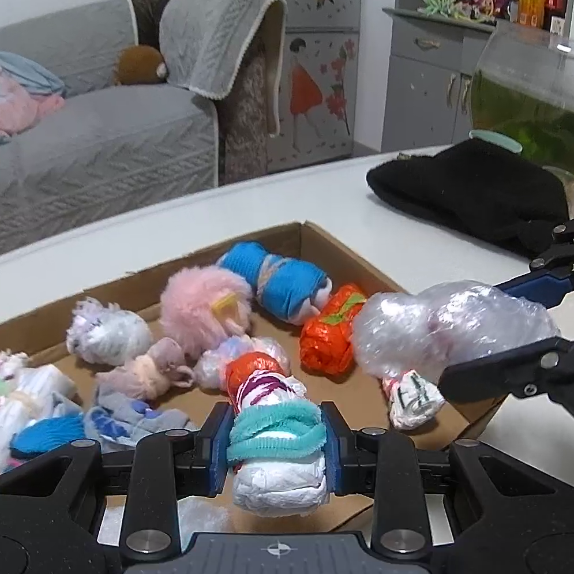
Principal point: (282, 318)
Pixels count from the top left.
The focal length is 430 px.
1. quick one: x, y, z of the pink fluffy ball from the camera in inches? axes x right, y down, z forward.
(-2.0, 0.1, 10.8)
